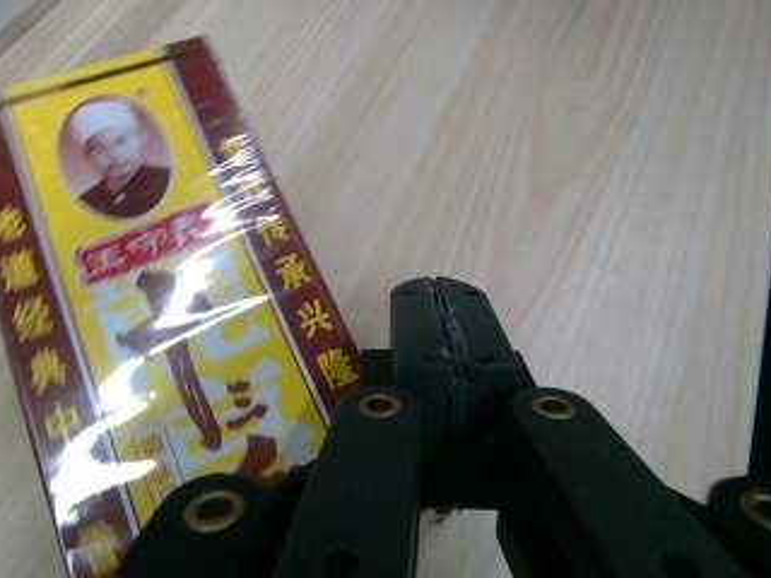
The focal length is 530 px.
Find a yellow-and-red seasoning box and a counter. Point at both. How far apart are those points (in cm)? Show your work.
Yellow-and-red seasoning box: pixel (148, 314), depth: about 9.9 cm
Counter: pixel (550, 155), depth: about 15.6 cm
Offset in the image plane: about 10.4 cm
Depth offset = 15.6 - 9.9 = 5.7 cm
Straight-line distance = sqrt(offset in the image plane^2 + depth offset^2) = sqrt(10.4^2 + 5.7^2) = 11.9 cm
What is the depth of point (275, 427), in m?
0.096
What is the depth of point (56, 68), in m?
0.147
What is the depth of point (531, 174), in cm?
15.3
